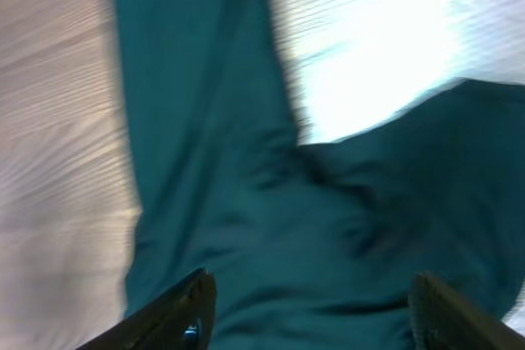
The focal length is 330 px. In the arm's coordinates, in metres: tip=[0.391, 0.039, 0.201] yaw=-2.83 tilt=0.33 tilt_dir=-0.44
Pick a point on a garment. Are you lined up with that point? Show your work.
Garment: at (312, 223)
Going straight down, the gripper lands at: (369, 161)
Offset right in the image ≈ -0.054 m
Offset up in the image ≈ -0.066 m
Image right, in the arm's axes = (cos(yaw), sin(yaw)) = (cos(-2.83), sin(-2.83)) = (-0.952, -0.307)
Image up, in the arm's axes = (-sin(yaw), cos(yaw)) = (0.307, -0.952)
Move = offset right * image right + offset up * image up = -0.054 * (-0.952, -0.307) + (-0.066) * (0.307, -0.952) = (0.031, 0.079) m
Goal = tip + move = (0.391, 0.039) + (0.031, 0.079) = (0.422, 0.118) m
Distance to move = sqrt(0.031^2 + 0.079^2) = 0.085 m
Lined up (within 0.02 m)? 0.085 >= 0.02, so no
